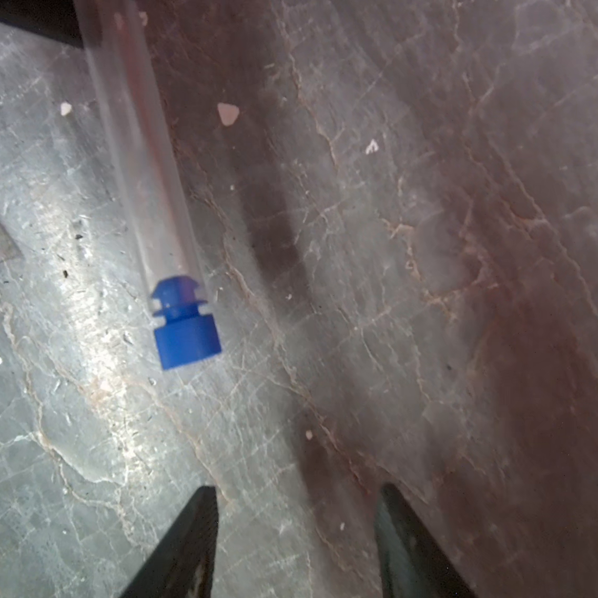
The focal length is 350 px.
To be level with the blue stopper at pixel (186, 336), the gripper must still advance 10 millimetres.
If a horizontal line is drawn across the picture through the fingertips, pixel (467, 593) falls below it.
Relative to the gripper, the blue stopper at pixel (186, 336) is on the left.
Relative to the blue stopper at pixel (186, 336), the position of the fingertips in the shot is lower.
